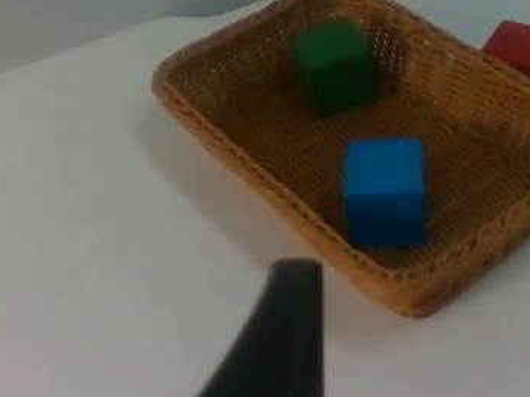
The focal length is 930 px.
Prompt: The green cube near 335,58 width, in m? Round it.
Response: 0.05 m

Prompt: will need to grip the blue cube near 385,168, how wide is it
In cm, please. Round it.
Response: 5 cm

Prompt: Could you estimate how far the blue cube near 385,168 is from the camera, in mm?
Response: 585 mm

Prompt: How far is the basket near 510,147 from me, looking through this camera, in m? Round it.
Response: 0.65 m

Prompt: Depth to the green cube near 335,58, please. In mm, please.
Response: 683 mm

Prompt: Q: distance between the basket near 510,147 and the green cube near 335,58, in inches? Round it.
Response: 5 in

